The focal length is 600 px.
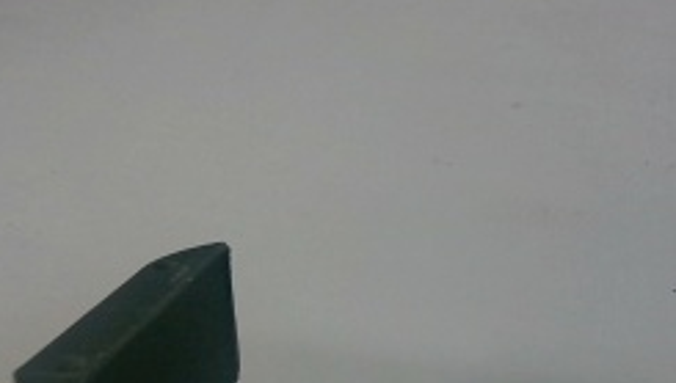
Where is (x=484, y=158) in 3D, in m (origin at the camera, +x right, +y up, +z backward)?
(0.061, 0.014, -0.245)

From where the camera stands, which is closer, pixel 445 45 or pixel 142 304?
pixel 142 304

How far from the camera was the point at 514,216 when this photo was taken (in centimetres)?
21.9

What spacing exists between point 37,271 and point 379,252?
0.13m

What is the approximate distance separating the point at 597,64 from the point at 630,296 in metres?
0.14

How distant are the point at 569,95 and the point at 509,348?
13.8 cm

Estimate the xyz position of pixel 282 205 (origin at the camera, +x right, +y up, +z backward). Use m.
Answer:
(-0.021, -0.006, -0.247)

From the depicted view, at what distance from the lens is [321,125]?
28.0 cm

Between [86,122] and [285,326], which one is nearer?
[285,326]

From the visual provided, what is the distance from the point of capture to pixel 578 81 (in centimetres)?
27.2

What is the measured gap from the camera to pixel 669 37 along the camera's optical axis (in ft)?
0.94

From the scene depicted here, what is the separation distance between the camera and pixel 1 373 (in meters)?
0.21

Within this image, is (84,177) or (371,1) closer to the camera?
(84,177)

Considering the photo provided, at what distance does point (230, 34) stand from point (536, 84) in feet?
0.57

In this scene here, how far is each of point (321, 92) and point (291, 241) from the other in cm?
9.6

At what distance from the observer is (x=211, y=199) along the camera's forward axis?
257 mm

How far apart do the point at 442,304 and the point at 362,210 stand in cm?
5.5

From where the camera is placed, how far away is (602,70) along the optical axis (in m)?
0.28

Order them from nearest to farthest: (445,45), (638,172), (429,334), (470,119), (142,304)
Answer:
(142,304) < (429,334) < (638,172) < (470,119) < (445,45)

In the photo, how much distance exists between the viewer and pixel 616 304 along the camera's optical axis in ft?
0.60

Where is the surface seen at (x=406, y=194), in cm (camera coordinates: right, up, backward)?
(2.8, -0.1, -23.8)

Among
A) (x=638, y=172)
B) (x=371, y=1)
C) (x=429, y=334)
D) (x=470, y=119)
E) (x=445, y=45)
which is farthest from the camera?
(x=371, y=1)

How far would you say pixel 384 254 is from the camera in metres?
0.22
